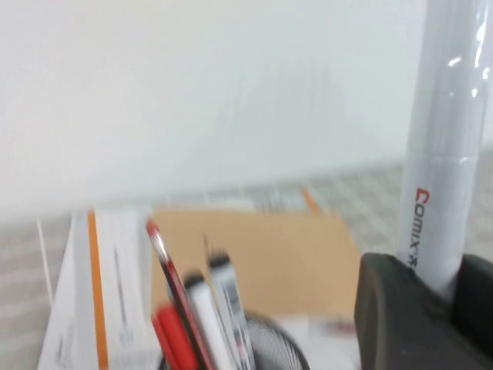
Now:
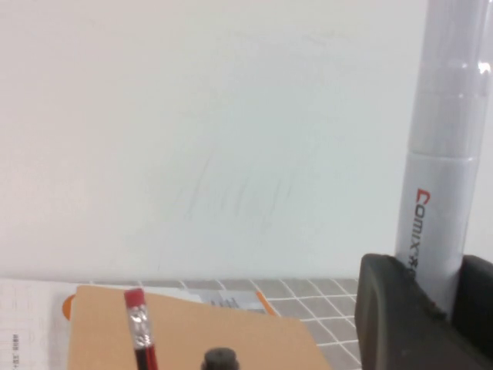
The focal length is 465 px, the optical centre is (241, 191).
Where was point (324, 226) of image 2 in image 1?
[363, 125]
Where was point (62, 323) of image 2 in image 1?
[147, 237]
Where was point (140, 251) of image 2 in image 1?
[199, 174]
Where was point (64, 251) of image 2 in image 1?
[140, 183]
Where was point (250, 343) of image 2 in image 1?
[294, 237]
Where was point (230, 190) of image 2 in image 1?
[265, 111]
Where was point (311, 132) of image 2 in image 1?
[332, 43]
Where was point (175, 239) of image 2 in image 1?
[226, 160]
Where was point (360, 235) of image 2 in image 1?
[403, 127]
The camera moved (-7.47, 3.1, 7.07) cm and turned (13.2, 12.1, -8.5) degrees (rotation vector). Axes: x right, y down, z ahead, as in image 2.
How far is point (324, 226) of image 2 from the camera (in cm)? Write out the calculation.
Match in image 1: (363, 125)
Lens distortion: small
With the camera's turn undone = (363, 125) rotated by (-13.2, -12.1, 8.5) degrees = (262, 244)
Disparity in x = 262 - 324 = -62 px
Pixels from centre = 262 - 241 = 21 px
Depth = (focal length * move right - pixels from centre * move ahead) / disparity = (465 * (-7.47) - 21 * 7.07) / (-62) = (-3473.55 - 148.47) / (-62) = -3622.02 / (-62) = 58.4 cm
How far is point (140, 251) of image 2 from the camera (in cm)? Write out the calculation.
Match in image 1: (199, 174)
Lens distortion: small
With the camera's turn undone = (199, 174) rotated by (-13.2, -12.1, 8.5) degrees = (90, 270)
Disparity in x = 90 - 140 = -50 px
Pixels from centre = 90 - 241 = -151 px
Depth = (focal length * move right - pixels from centre * move ahead) / disparity = (465 * (-7.47) - (-151) * 7.07) / (-50) = (-3473.55 - (-1067.57)) / (-50) = -2405.98 / (-50) = 48.1 cm
